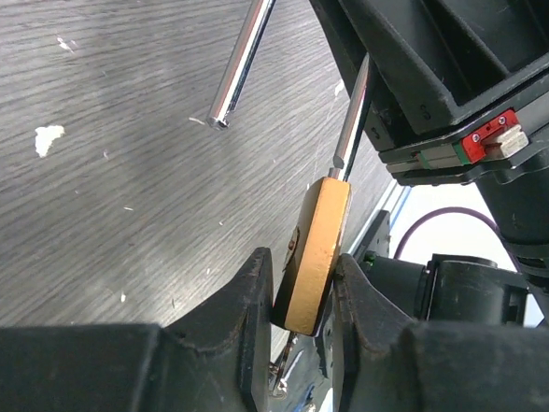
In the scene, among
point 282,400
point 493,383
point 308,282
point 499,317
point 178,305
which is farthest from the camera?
point 499,317

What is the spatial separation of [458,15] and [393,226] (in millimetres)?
421

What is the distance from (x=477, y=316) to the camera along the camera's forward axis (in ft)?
1.05

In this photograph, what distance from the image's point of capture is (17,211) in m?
0.12

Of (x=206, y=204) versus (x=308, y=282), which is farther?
(x=206, y=204)

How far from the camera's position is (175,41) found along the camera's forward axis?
0.16 m

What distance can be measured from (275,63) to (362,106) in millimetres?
109

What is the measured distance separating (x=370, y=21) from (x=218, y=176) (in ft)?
0.33

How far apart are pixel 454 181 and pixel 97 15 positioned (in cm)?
12.2

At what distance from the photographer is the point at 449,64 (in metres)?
0.12

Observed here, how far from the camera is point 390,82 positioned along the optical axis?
122mm

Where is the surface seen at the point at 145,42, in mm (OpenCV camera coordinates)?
(-45, -57, 145)

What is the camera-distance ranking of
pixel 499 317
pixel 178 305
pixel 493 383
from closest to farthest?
pixel 493 383
pixel 178 305
pixel 499 317

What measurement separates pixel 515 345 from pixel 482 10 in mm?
122

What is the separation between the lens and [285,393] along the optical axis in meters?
0.29

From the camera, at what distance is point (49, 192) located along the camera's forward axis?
12.3 cm

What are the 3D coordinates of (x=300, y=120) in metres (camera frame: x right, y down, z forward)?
(0.017, -0.055, 0.258)

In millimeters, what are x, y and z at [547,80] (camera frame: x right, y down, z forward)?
(76, -35, 106)

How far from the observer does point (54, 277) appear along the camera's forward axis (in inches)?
5.04

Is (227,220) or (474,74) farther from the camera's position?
(227,220)

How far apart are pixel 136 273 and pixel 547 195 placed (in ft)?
0.49

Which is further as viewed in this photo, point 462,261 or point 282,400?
point 462,261

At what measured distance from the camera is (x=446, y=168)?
12.6 cm
